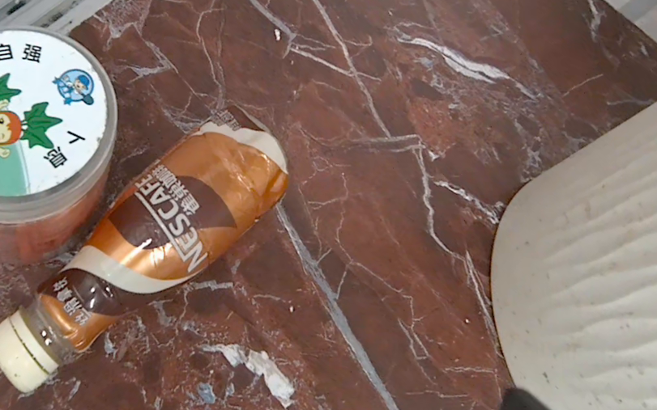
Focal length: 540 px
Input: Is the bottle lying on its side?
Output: Yes, the bottle is lying on its side.
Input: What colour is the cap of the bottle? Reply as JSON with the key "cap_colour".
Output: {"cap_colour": "cream"}
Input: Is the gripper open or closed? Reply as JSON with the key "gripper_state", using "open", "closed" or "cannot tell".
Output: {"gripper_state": "cannot tell"}
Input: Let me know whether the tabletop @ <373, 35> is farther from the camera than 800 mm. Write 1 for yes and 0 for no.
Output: 0
